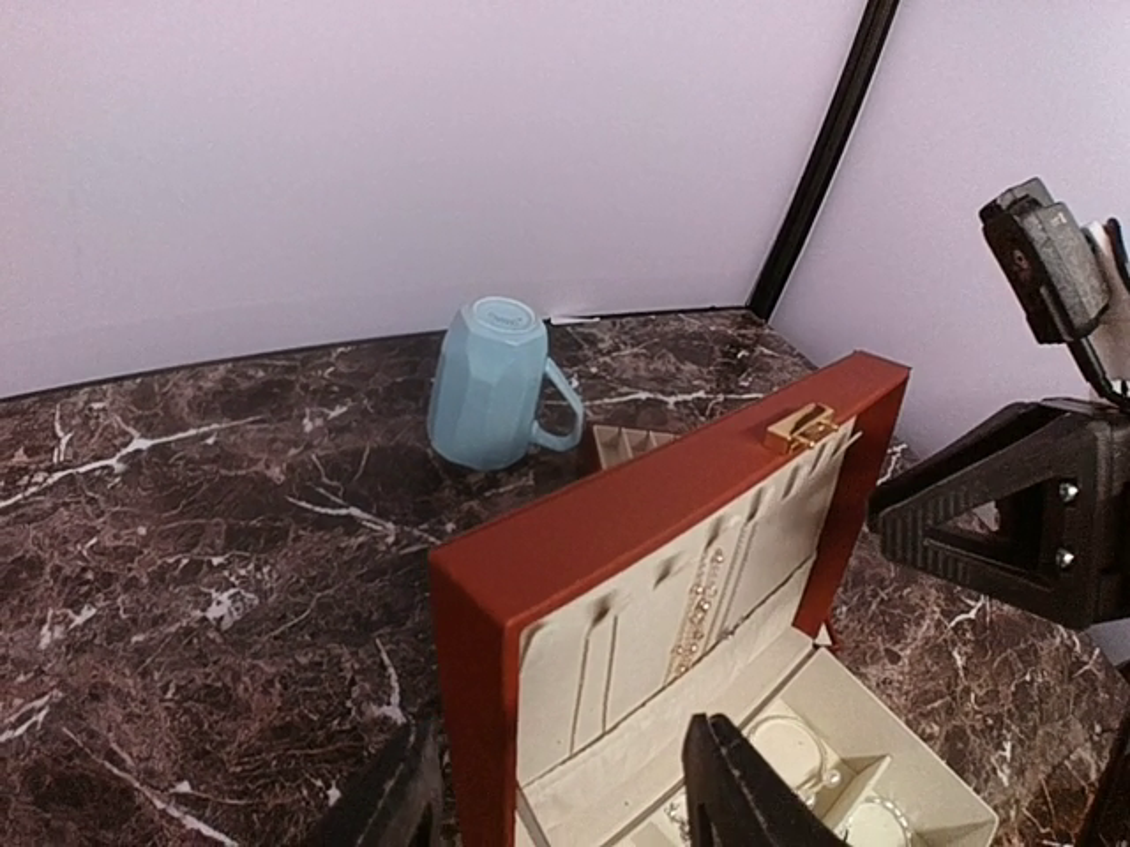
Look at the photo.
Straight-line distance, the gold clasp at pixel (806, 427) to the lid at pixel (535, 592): 10.2 cm.
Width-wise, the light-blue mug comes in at 9.3 cm.
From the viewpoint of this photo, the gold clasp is 17.0 cm away.
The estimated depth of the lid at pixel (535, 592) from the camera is 11.2 cm.
